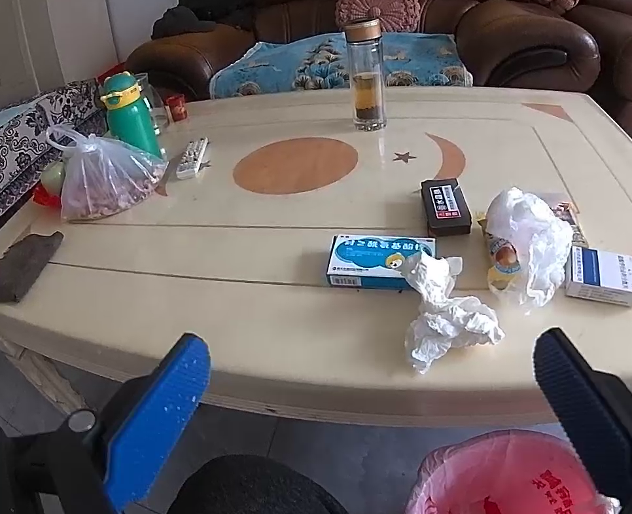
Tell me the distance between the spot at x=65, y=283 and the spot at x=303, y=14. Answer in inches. 64.8
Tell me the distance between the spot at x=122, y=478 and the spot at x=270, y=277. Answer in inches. 15.1
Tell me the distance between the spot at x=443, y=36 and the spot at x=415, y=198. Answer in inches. 47.1
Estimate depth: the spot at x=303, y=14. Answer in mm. 1635
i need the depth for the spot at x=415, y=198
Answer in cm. 52.3
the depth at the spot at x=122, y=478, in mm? 68
